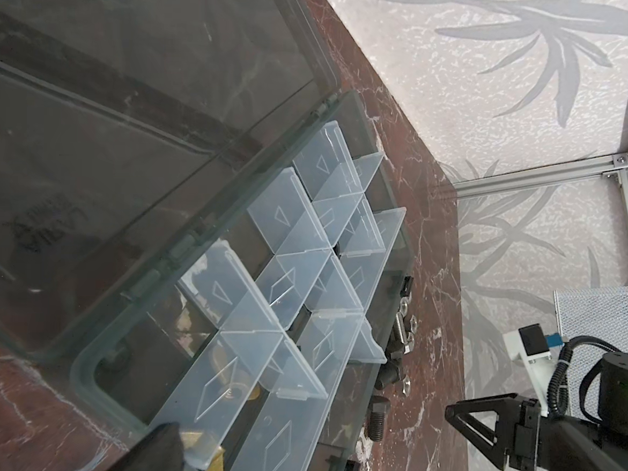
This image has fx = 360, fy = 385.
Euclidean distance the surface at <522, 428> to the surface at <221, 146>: 38.0 cm
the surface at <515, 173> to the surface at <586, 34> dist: 39.3 cm
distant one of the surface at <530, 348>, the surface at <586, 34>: the surface at <586, 34>
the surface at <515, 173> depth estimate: 80.6 cm
